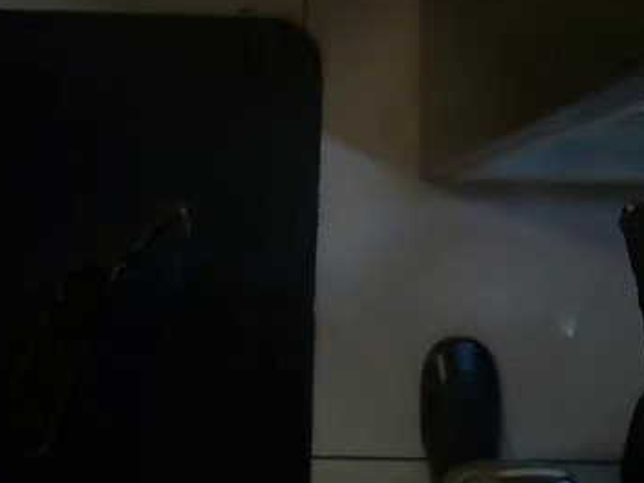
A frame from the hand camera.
Estimate how far the spot at pixel column 335, row 150 lies from the spot at pixel column 493, row 289 in the physical scene. Give it in cm. Answer in a sentence.
=> I get 19.6 cm.
i need the depth for the spot at pixel column 218, row 255
Give it in cm. Answer in a sentence.
=> The spot at pixel column 218, row 255 sits about 67.8 cm away.
Is the spot at pixel column 493, row 289 less than 40 cm away from where the picture was taken? (yes/no)
=> No
So how far away from us is the spot at pixel column 352, row 218 in this picture? Give it in cm. Answer in a sentence.
=> I'd say 68.1 cm.
Does the gap between the lens and the spot at pixel column 315, row 6 exceed 30 cm? (yes/no)
=> Yes
Determine whether the spot at pixel column 335, row 150 is located at a distance greater than 130 cm from the camera. (yes/no)
=> No
